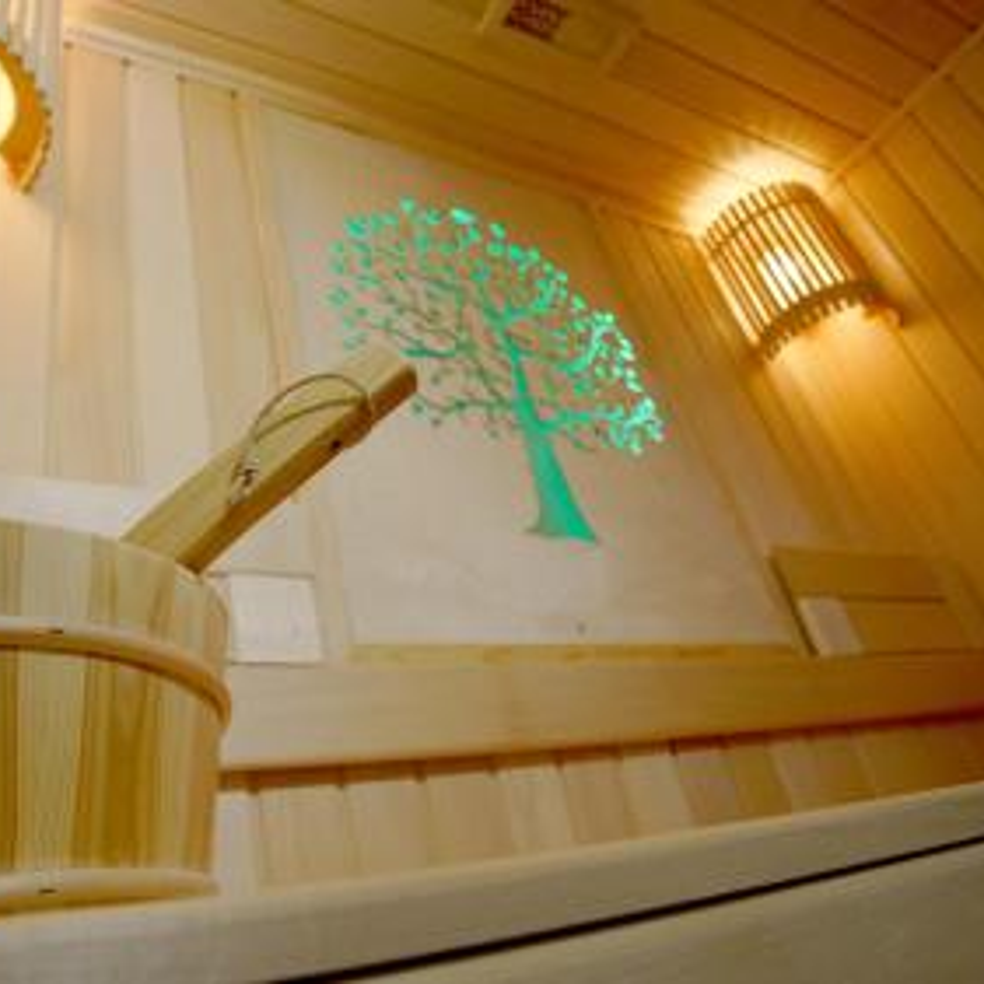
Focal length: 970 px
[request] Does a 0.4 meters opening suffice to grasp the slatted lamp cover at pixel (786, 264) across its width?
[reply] yes
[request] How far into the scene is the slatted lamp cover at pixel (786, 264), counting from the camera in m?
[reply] roughly 1.46 meters
